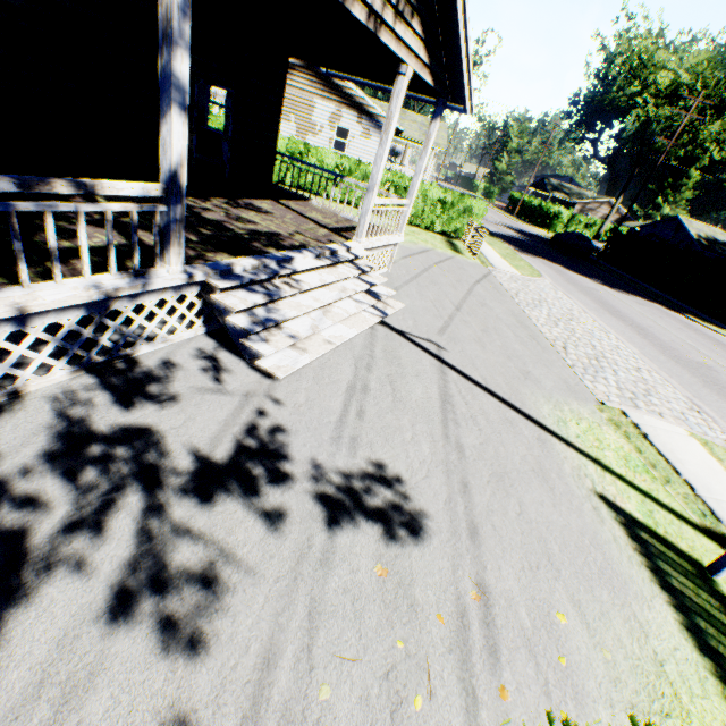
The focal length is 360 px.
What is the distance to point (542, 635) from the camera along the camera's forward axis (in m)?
3.13

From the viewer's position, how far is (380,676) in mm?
2572

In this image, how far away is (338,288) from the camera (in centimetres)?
710

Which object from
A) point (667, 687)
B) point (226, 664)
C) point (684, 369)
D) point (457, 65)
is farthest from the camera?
point (684, 369)

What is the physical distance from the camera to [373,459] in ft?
14.2

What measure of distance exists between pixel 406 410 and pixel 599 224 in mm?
68685

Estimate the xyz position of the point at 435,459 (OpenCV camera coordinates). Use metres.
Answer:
(0.92, 1.24, 4.62)

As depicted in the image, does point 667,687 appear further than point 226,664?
Yes

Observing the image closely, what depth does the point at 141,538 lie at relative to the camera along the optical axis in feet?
9.50

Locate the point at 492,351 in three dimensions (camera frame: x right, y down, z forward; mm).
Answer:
(2930, -269, 8188)

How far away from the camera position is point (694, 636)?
11.6 feet

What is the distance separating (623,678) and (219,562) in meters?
3.48

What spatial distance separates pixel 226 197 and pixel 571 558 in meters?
9.84

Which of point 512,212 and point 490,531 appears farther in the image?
point 512,212

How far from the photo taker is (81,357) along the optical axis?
14.4 feet

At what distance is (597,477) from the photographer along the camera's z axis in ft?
17.4

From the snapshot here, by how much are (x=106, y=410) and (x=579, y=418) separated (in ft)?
23.9

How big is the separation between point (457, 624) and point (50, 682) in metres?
2.78

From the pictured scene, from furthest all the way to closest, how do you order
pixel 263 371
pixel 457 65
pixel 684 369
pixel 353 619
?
1. pixel 684 369
2. pixel 457 65
3. pixel 263 371
4. pixel 353 619

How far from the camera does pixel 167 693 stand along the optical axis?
221 cm

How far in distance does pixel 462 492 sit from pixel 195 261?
4772mm

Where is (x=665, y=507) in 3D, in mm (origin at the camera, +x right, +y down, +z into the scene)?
(4271, 2044, 5129)

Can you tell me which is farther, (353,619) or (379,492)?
(379,492)
